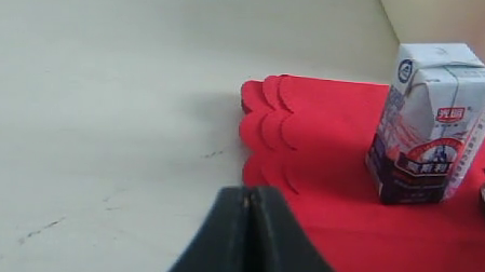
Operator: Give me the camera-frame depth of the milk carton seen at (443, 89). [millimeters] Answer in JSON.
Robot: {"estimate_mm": 291}
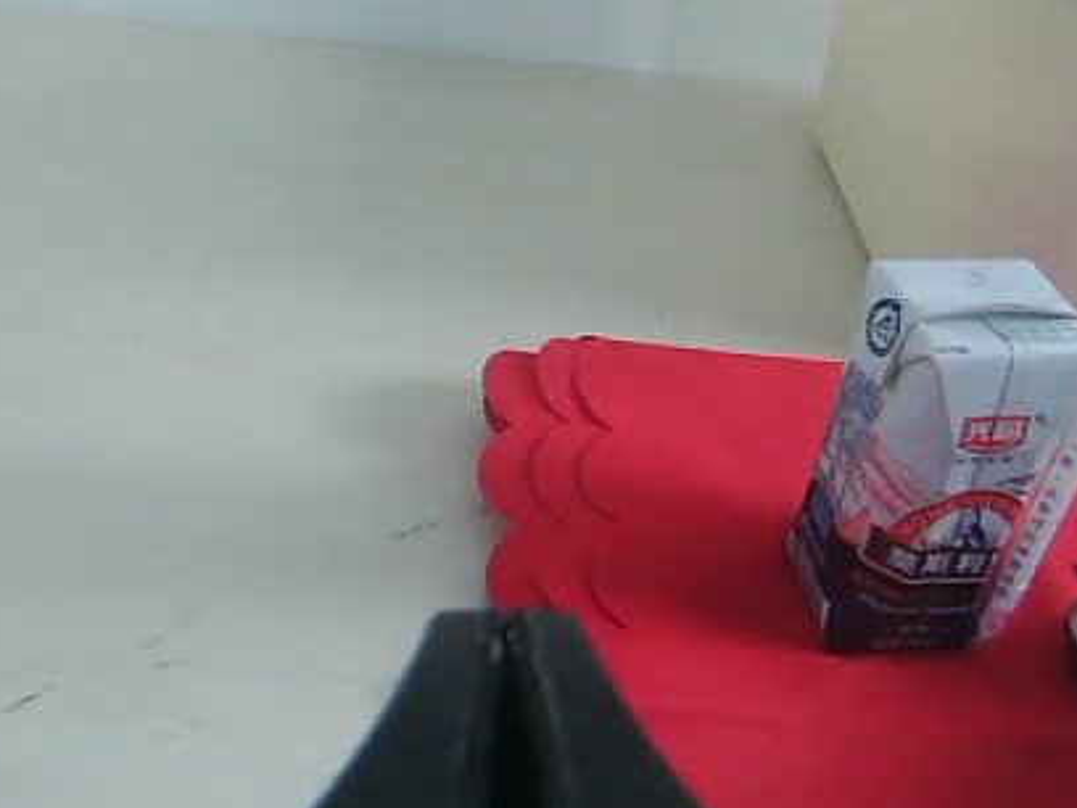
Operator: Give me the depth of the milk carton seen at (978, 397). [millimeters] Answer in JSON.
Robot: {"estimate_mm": 295}
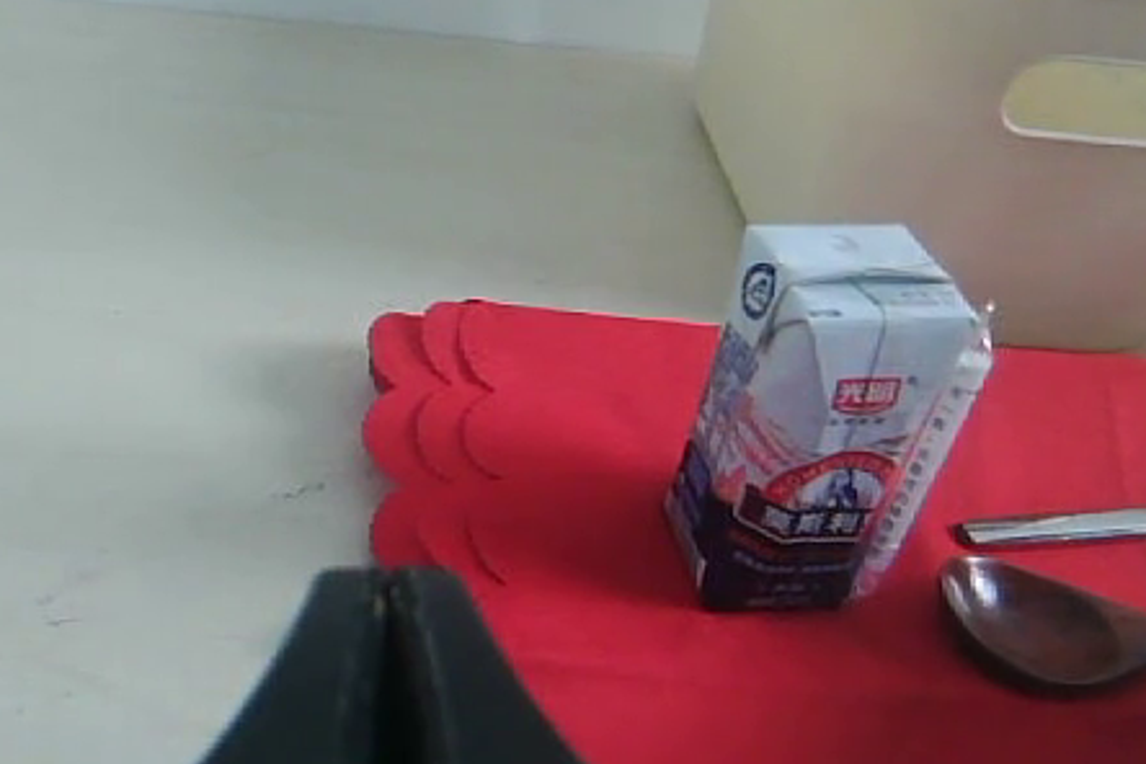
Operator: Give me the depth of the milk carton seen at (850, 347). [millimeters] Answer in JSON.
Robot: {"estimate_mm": 293}
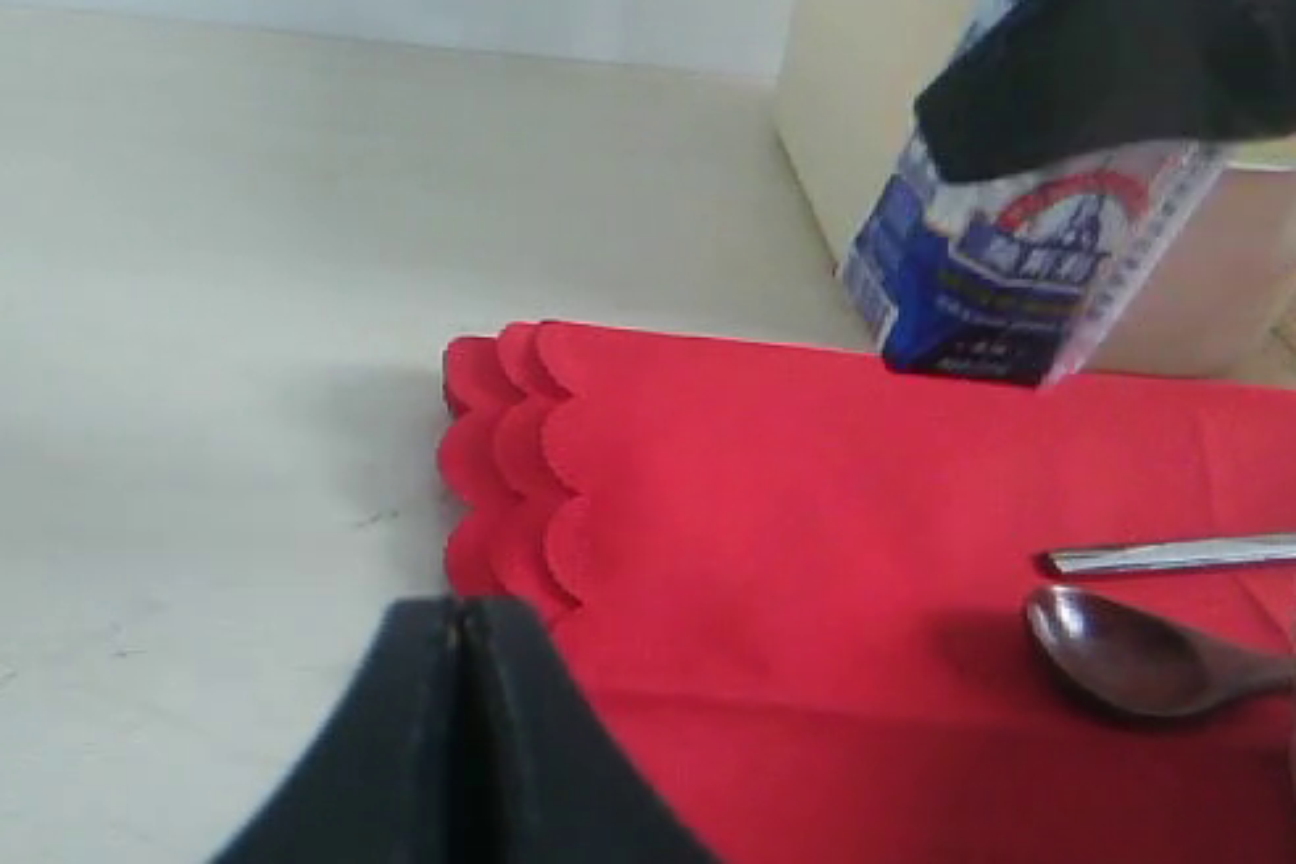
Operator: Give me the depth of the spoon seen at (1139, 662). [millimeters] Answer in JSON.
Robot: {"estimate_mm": 346}
